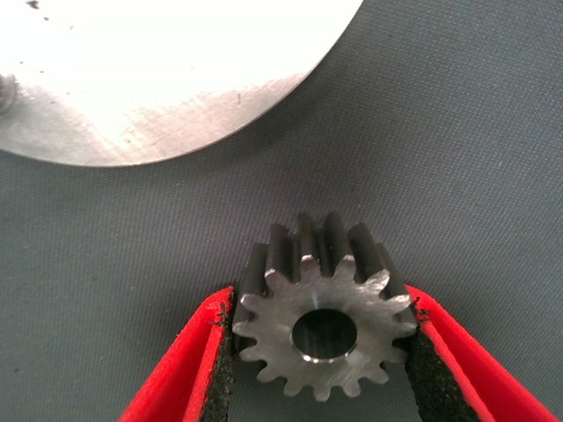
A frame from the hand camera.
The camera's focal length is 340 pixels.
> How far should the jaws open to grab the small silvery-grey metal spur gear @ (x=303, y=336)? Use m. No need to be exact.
0.04 meters
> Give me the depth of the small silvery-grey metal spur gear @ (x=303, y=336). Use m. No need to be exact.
0.08 meters
